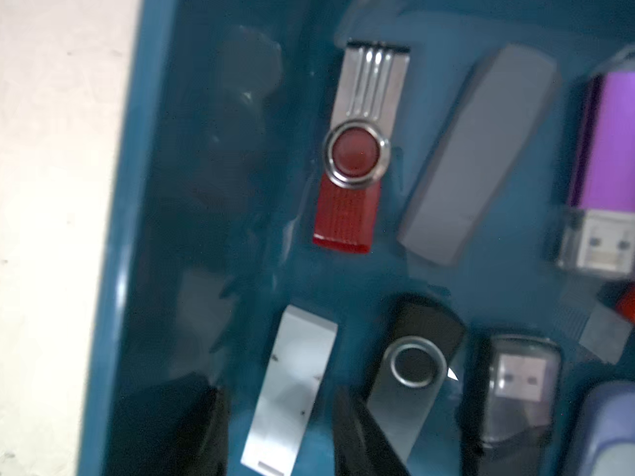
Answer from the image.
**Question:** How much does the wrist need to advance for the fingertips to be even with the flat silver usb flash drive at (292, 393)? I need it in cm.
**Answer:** 1.2 centimetres

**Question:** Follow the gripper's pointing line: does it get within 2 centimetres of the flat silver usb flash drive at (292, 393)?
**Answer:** yep

